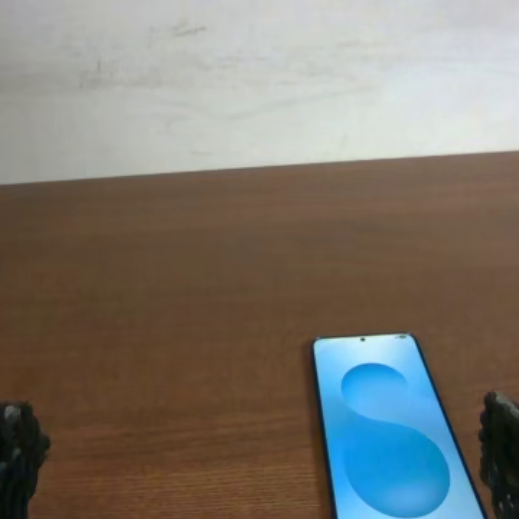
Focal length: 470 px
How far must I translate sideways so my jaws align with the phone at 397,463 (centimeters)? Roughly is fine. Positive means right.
8
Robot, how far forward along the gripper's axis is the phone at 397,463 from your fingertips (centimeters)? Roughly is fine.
12
